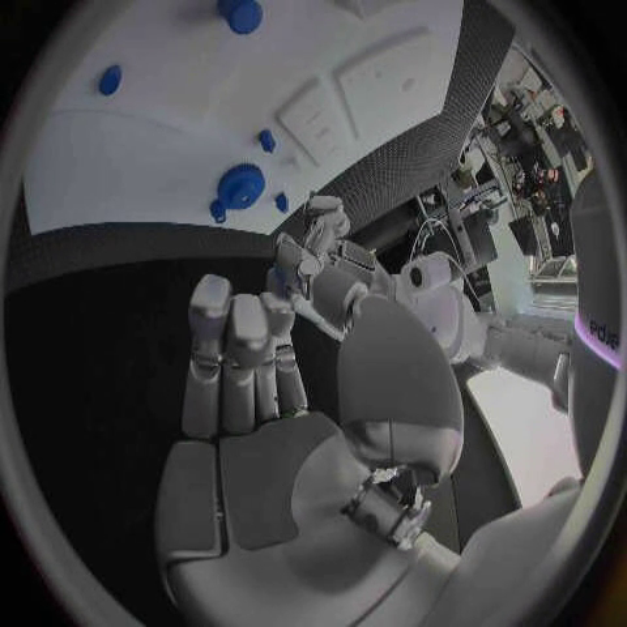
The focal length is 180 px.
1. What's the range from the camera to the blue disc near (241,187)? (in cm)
18.2 centimeters
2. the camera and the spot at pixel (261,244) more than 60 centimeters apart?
no
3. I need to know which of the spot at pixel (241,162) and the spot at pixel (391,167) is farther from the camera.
the spot at pixel (391,167)
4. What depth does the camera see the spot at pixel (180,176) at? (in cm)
13.5 centimeters
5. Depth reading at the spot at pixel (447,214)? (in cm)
90.9 centimeters
